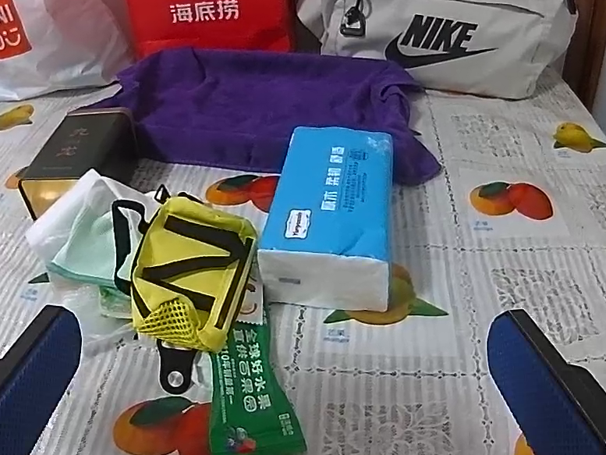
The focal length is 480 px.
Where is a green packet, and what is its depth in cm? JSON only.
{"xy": [255, 425], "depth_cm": 26.2}
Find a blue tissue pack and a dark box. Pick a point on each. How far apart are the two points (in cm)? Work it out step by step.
Blue tissue pack: pixel (324, 249), depth ≈ 31.1 cm
Dark box: pixel (90, 140), depth ≈ 42.4 cm
Difference in the image plane ≈ 22.4 cm
Depth difference = 42.4 − 31.1 = 11.3 cm
Total distance = √(difference in the image plane² + depth difference²) = √(22.4² + 11.3²) = 25.1 cm
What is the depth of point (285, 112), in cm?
56.3
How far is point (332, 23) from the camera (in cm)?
61.5
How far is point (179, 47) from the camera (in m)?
0.65
